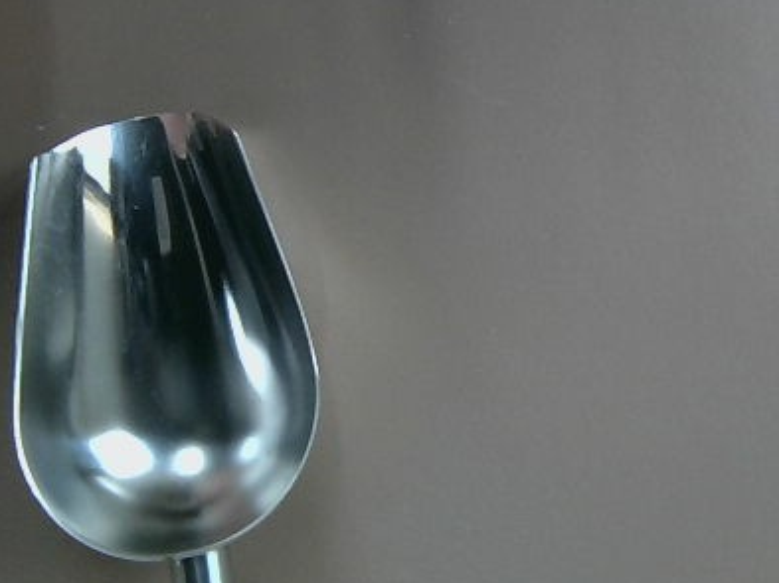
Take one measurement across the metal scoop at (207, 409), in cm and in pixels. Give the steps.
True size: about 9.6 cm
Opposite edges: (14, 409), (317, 409)
Apparent size = 317 - 14 = 303 px
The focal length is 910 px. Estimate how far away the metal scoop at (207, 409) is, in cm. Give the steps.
Depth = focal length * true size / apparent size = 910 * 9.6 / 303 = 28.8 cm
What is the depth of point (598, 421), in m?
0.342
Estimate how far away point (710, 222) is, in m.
0.341
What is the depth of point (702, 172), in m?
0.340
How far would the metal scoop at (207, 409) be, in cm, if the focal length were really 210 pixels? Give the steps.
Depth = focal length * true size / apparent size = 210 * 9.6 / 303 = 6.7 cm
